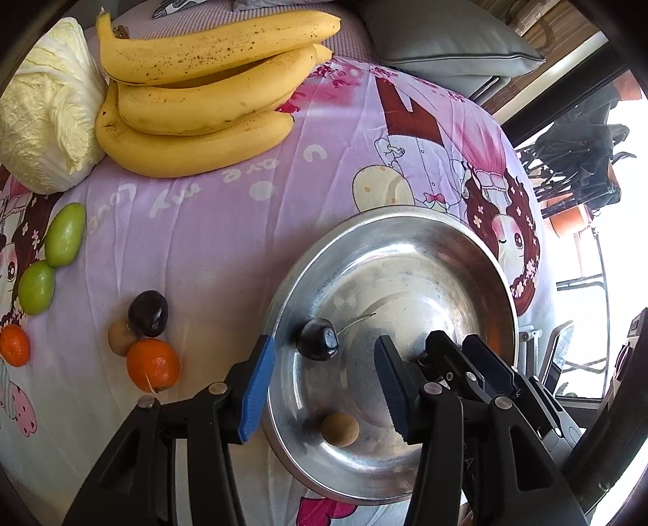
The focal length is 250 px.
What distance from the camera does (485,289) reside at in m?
0.201

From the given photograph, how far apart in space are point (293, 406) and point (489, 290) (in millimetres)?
200

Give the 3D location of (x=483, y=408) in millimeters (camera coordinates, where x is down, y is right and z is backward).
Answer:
(48, 59, -68)

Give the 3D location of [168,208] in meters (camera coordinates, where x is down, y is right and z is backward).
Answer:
(-0.054, -0.119, -0.159)

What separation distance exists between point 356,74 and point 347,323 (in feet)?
0.991

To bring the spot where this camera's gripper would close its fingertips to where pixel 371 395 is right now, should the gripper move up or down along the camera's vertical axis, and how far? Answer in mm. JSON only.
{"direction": "down", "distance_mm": 57}

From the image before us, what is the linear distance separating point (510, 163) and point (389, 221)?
306mm

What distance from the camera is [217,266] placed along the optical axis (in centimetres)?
16.1

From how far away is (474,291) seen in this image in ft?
0.679

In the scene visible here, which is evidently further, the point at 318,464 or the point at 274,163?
the point at 274,163

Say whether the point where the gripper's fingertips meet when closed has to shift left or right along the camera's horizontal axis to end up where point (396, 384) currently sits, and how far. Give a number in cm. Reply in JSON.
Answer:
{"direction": "right", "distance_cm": 2.8}

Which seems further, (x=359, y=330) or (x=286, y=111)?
(x=286, y=111)

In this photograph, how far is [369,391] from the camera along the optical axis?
0.176 metres

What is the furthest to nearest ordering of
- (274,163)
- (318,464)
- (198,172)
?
(274,163) > (198,172) > (318,464)

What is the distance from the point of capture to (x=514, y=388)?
117mm

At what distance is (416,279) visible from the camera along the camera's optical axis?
0.201 meters

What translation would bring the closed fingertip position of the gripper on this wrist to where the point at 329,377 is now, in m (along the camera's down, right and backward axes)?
(0.037, 0.005, -0.039)

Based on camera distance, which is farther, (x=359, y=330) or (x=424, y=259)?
(x=424, y=259)

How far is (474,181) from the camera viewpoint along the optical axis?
24.4 cm

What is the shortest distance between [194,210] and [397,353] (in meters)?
0.166

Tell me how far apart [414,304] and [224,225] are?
16.2 cm

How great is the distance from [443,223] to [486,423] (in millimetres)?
156

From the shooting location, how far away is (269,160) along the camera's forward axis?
0.188m

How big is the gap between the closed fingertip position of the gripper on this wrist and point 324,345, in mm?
26

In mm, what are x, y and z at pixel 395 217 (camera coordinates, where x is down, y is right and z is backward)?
(-43, 52, -168)

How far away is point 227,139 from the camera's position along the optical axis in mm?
159

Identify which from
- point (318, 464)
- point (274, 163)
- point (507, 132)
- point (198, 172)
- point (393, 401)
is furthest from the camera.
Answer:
point (507, 132)
